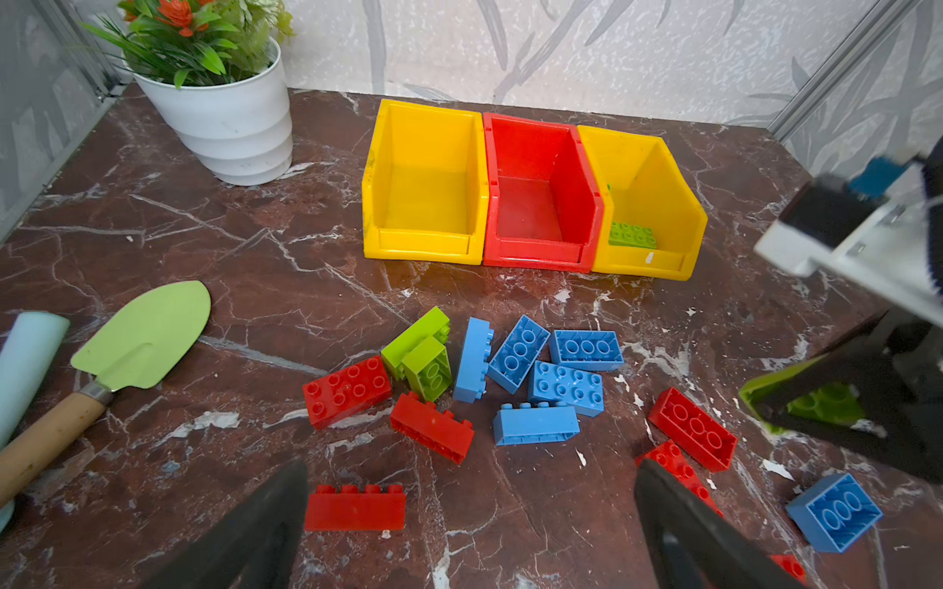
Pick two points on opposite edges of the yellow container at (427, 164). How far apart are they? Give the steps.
True span ≈ 12.0 cm
Edges: (363, 177), (488, 186)
Apparent span = √((488 - 363)² + (186 - 177)²) = 125 px
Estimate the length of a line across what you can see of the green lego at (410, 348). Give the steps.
True span ≈ 6.6 cm
Edges: (387, 368), (447, 317)
Apparent span = √((447 - 387)² + (368 - 317)²) = 79 px
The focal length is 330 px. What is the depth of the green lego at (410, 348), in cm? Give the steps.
Depth = focal length × true span / apparent span = 330 × 6.6 / 79 = 27.6 cm
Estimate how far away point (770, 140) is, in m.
0.65
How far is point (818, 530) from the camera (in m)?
0.26
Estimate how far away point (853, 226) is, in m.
0.17
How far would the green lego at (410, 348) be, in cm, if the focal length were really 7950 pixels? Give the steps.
Depth = focal length × true span / apparent span = 7950 × 6.6 / 79 = 664.2 cm
